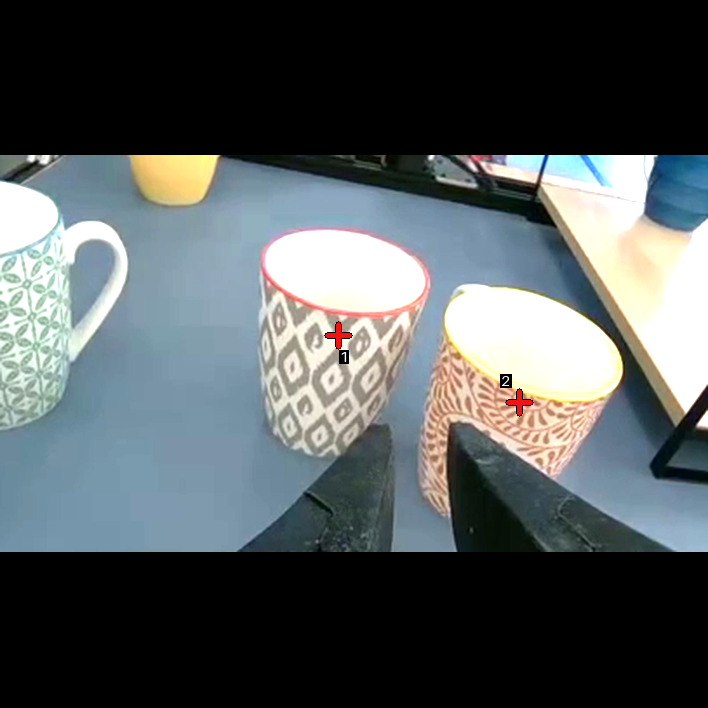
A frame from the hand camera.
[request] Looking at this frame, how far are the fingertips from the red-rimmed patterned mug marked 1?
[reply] About 0.149 m.
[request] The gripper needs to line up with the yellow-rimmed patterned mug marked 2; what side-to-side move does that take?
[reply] 0.045 m right.
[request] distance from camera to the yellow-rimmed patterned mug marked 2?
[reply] About 0.228 m.
